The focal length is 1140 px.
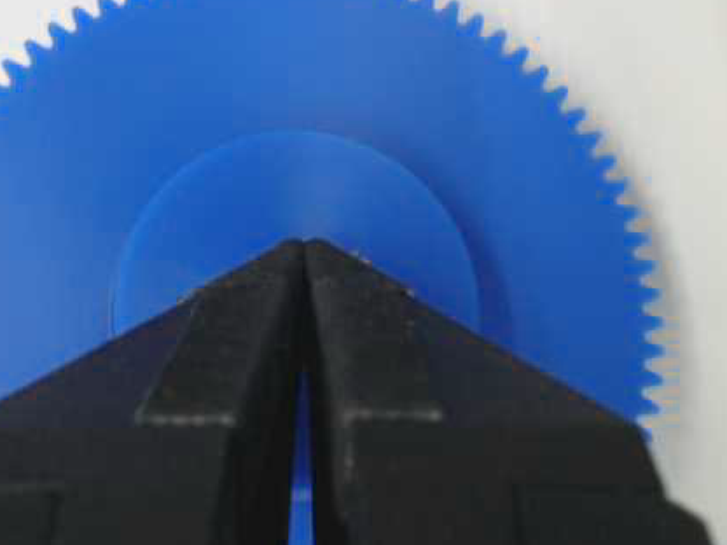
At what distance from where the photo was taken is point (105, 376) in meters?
0.096

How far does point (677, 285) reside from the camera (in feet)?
0.673

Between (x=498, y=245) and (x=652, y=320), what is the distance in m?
0.028

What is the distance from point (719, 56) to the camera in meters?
0.210

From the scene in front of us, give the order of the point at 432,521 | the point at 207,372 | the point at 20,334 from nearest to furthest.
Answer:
the point at 432,521
the point at 207,372
the point at 20,334

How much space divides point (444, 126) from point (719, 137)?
0.189 ft

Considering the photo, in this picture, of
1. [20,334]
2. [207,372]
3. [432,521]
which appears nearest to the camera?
[432,521]

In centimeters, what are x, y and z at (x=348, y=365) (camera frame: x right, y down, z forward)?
(-0.1, 0.8, 9.9)

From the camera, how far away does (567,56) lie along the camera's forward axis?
20.6 centimetres

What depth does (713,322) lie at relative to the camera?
20.5 centimetres

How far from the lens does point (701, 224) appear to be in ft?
0.678

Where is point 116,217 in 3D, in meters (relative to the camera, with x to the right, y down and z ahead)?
(-0.038, -0.009, 0.175)

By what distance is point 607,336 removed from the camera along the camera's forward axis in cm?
18.3

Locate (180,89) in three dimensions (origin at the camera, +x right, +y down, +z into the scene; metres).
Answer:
(-0.029, -0.029, 0.178)

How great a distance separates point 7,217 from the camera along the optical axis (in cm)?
17.3

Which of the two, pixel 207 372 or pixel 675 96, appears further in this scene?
pixel 675 96

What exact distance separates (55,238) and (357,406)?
0.319ft

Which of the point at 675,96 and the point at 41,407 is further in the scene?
the point at 675,96

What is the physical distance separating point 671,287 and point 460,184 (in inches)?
1.92

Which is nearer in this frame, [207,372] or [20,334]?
[207,372]

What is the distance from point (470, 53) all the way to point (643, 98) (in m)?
0.041

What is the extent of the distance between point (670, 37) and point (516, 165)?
4.8 cm

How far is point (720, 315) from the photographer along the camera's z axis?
8.10 inches
